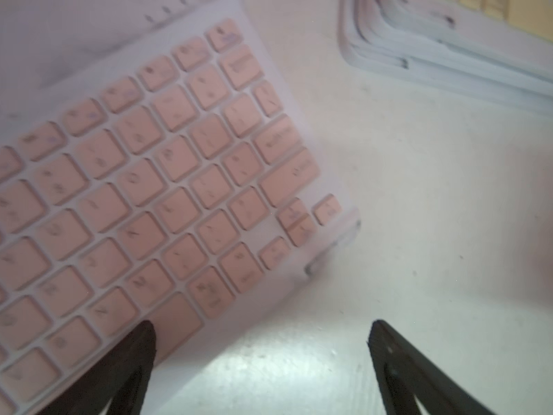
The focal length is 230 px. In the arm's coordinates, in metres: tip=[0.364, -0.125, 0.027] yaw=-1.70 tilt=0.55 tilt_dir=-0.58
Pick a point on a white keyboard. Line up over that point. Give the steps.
White keyboard: at (153, 199)
Spot straight below the gripper: (253, 317)
Error right in the image ≈ -0.044 m
Error up in the image ≈ 0.052 m
Image right, in the arm's axes = (cos(yaw), sin(yaw)) = (cos(-1.70), sin(-1.70)) = (-0.129, -0.992)
Image up, in the arm's axes = (-sin(yaw), cos(yaw)) = (0.992, -0.129)
Move = error right × image right + error up × image up = -0.044 × (-0.129, -0.992) + 0.052 × (0.992, -0.129) = (0.057, 0.037) m
Target = tip + move = (0.364, -0.125) + (0.057, 0.037) = (0.421, -0.088) m
Length of the move = √(0.057² + 0.037²) = 0.068 m
Lined up already (within 0.02 m)? 0.068 ≥ 0.02, so no
